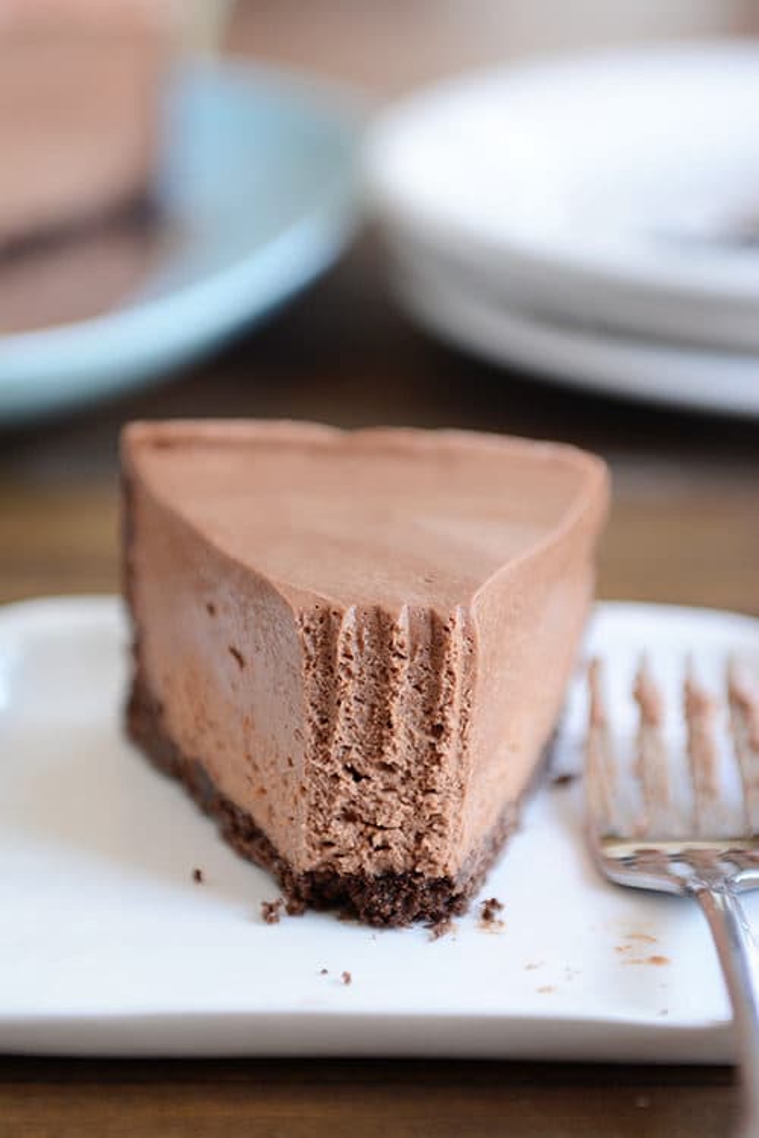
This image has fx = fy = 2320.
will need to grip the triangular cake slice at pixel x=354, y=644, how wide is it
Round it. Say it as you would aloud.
seven centimetres
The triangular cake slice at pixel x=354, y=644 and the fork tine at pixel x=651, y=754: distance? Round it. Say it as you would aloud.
six centimetres
